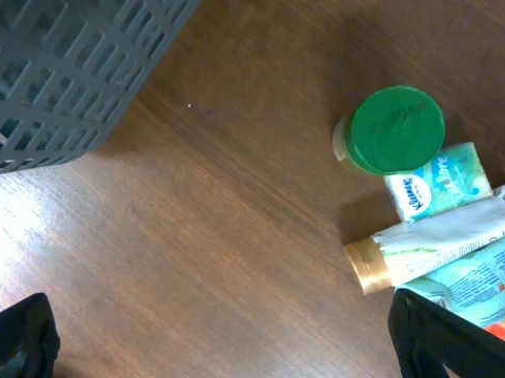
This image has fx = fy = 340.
Judged from the camera's view, is the sentence 'the green jar is not on the gripper's left' true or false?
a: false
b: true
b
Turning the picture 90 degrees clockwise into portrait, which half would hold the gray basket at [18, 72], the bottom or top?
a: bottom
b: top
b
Swinging the camera right or left would put the mint pouch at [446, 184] farther from the centre of view. Which is it?
a: right
b: left
b
